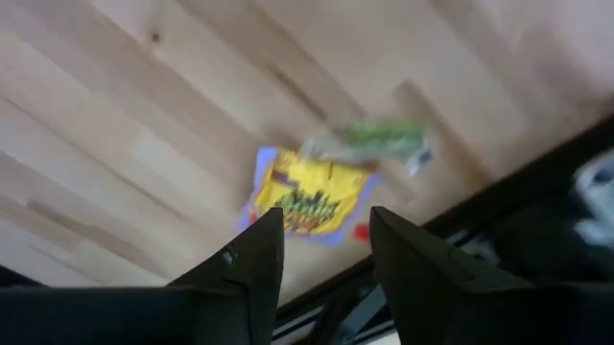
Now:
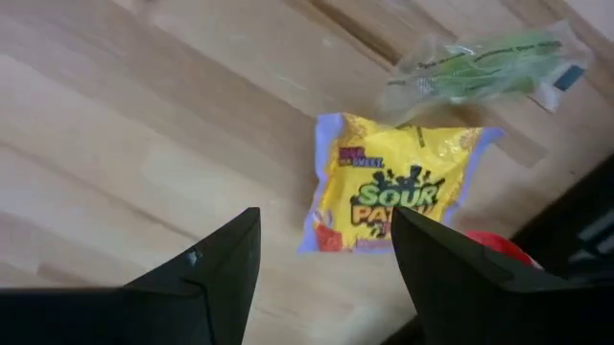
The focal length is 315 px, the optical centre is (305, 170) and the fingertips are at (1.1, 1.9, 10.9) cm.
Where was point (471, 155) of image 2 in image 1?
[361, 190]
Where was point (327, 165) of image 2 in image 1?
[262, 178]
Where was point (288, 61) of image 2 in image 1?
[249, 102]
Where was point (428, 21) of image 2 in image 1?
[348, 98]
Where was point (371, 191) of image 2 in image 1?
[290, 200]
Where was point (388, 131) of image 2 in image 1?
[306, 165]
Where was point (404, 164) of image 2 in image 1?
[314, 188]
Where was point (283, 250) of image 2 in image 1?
[224, 224]
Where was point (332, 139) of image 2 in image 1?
[268, 163]
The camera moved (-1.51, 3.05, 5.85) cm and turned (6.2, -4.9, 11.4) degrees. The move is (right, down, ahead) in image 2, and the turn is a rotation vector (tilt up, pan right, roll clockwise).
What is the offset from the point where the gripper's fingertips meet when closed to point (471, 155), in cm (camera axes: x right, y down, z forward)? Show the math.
Match in image 1: (361, 190)
Lens distortion: small
Without the rotation = (361, 190) rotated by (-6.2, 4.9, -11.4) degrees = (396, 210)
Disparity in x = 396 − 471 = -75 px
Pixels from centre = 396 − 305 = 91 px
Depth = (focal length × move right − pixels from centre × move ahead) / disparity = (315 × (-1.51) − 91 × 5.85) / (-75) = (-475.65 − 532.35) / (-75) = -1008 / (-75) = 13.4 cm
Right of the camera = (x − centre x) × depth / focal length = (471 − 305) × 13.4 / 315 = 7.1 cm
Down from the camera = (y − centre y) × depth / focal length = (155 − 170) × 13.4 / 315 = -0.6 cm
From the fingertips = (right, down, depth) − fingertips = (7.1, -0.6, 13.4) − (1.1, 1.9, 10.9) = (6.0, -2.5, 2.5) cm
Between the fingers? no
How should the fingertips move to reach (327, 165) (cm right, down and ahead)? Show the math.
Match in image 1: (262, 178)
Lens distortion: small
Without the rotation = (262, 178) rotated by (-6.2, 4.9, -11.4) degrees = (295, 218)
Disparity in y = 218 − 165 = 53 px
Pixels from centre = 218 − 170 = 48 px
Depth = (focal length × move down − pixels from centre × move ahead) / disparity = (315 × 3.05 − 48 × 5.85) / 53 = (960.75 − 280.8) / 53 = 679.95 / 53 = 12.8 cm
Right of the camera = (x − centre x) × depth / focal length = (327 − 305) × 12.8 / 315 = 0.9 cm
Down from the camera = (y − centre y) × depth / focal length = (165 − 170) × 12.8 / 315 = -0.2 cm
From the fingertips = (right, down, depth) − fingertips = (0.9, -0.2, 12.8) − (1.1, 1.9, 10.9) = (-0.2, -2.1, 1.9) cm
Between the fingers? no
